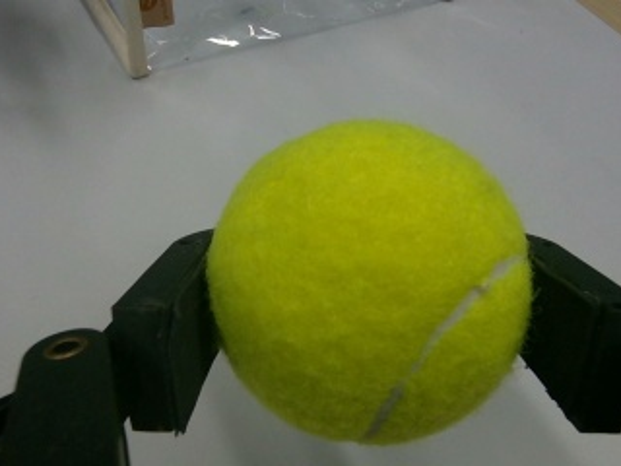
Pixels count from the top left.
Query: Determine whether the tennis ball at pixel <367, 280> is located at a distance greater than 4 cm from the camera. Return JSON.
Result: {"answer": true}
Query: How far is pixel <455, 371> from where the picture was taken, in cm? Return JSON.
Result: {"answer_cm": 6.8}
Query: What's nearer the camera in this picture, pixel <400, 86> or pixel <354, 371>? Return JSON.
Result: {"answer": "pixel <354, 371>"}
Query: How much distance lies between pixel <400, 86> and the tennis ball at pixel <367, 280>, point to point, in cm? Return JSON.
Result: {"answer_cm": 22.9}
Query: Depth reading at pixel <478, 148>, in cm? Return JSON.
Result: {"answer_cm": 24.6}
